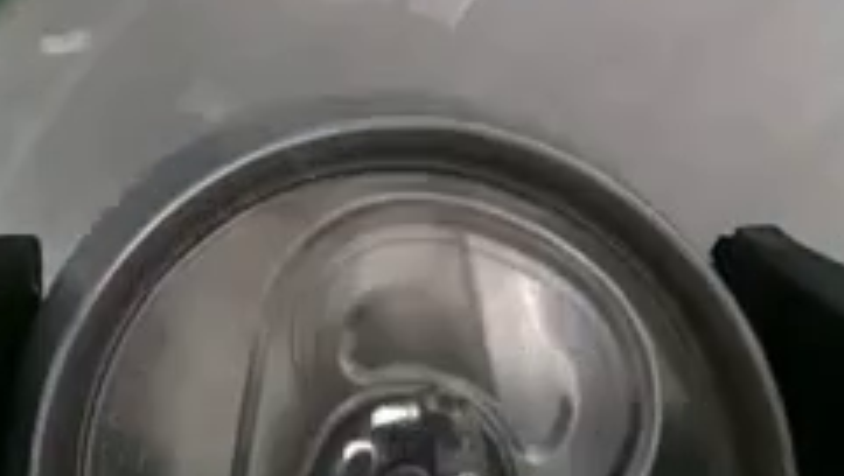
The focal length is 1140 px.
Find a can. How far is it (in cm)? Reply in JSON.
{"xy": [404, 467], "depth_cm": 8.4}
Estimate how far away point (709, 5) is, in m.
0.20
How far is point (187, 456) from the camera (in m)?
0.09
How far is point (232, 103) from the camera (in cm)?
20.1
